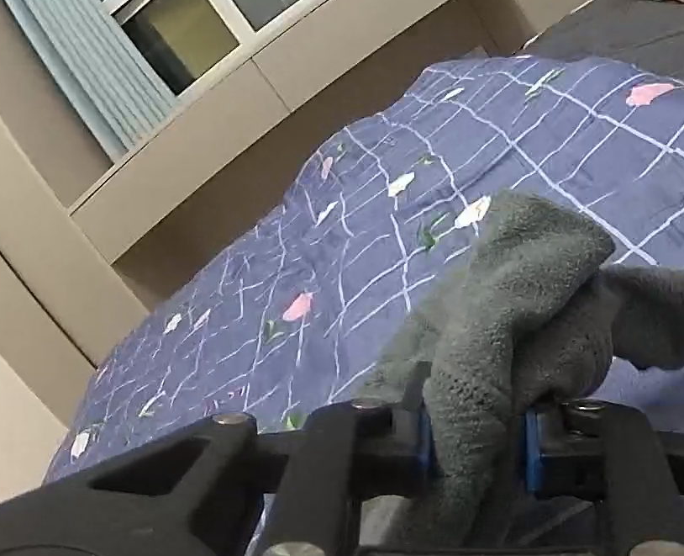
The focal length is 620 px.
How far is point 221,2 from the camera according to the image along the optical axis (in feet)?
7.031

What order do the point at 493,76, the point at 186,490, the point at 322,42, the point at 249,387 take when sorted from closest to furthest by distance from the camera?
the point at 186,490 → the point at 249,387 → the point at 493,76 → the point at 322,42

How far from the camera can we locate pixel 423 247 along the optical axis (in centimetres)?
52.2

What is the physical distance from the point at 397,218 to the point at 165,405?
355 mm

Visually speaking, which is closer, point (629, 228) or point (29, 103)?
point (629, 228)

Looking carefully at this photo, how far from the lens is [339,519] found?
0.224ft

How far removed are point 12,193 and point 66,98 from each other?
1.864 feet

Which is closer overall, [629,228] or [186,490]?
[186,490]

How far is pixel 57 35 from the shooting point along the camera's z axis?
1.938 meters

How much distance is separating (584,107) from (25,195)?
65.73 inches

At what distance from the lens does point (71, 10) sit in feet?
6.286

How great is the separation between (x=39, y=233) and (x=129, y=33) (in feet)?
2.858

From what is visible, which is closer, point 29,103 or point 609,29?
point 609,29

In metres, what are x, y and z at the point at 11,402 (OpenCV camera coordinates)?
(-1.076, 0.404, 1.781)

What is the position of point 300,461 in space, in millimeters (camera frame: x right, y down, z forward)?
(-6, 25, 84)

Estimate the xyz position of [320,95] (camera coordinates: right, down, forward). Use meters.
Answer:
(-0.072, -0.515, 1.749)

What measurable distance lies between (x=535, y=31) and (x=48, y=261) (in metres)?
1.558

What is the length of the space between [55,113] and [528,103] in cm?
185.1

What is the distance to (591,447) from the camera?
9.1 centimetres

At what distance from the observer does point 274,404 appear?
0.515 metres

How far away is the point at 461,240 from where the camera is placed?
0.479 metres

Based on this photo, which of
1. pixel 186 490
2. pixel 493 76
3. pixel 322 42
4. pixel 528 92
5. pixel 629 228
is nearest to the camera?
pixel 186 490

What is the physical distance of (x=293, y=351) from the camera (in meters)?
0.579
